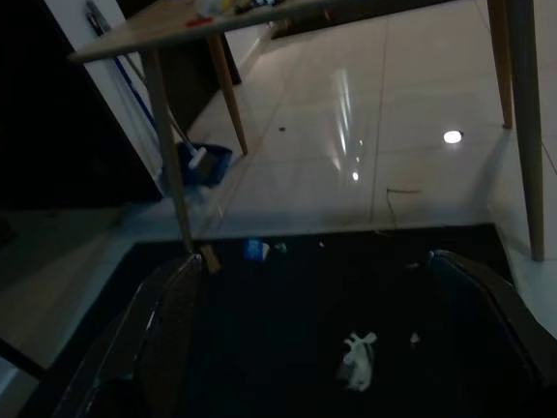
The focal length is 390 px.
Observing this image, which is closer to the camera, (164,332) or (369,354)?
(164,332)

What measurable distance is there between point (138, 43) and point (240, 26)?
22.8cm

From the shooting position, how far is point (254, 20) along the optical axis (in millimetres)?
766

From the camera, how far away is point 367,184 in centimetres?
129.9

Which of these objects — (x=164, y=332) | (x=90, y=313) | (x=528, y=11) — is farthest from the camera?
(x=90, y=313)

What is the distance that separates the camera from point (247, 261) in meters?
1.165

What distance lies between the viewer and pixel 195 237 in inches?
52.41

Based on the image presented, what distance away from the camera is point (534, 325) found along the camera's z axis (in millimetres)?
75

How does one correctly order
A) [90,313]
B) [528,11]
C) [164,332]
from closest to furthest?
[164,332]
[528,11]
[90,313]

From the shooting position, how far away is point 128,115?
1.455 m

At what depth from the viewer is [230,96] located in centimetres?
146.5

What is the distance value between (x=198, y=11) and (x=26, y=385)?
1018 mm

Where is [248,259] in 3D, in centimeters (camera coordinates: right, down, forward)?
(-8.9, 14.8, 117.1)

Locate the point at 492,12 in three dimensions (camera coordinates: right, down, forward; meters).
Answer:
(0.612, -0.562, 1.118)

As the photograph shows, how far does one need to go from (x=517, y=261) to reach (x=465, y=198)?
257mm

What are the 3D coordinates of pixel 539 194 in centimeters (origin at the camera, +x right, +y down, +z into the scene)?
(55.8, -3.0, 83.5)

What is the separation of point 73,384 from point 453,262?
0.086 m

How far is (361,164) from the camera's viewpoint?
1.394m

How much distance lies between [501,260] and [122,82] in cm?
134.2

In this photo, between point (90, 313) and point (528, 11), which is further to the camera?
point (90, 313)

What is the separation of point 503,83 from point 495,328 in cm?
142.1

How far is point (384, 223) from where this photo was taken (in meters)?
1.140
